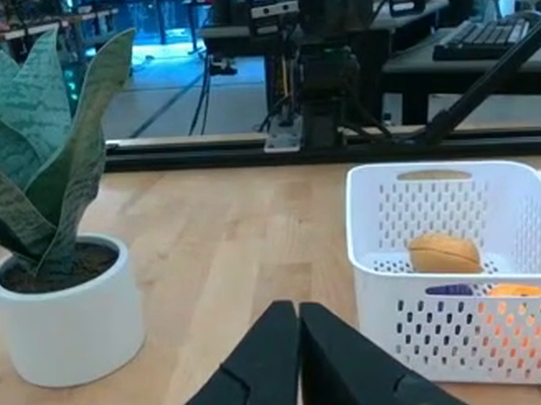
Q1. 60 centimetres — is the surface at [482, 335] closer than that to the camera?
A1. Yes.

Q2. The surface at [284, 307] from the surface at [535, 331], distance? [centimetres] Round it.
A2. 25 centimetres.

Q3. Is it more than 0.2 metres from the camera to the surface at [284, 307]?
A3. No.

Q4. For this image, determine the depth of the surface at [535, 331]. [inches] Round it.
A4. 12 inches.

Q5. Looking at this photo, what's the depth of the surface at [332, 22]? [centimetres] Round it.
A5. 53 centimetres.

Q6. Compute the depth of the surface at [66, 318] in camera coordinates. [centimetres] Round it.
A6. 34 centimetres.

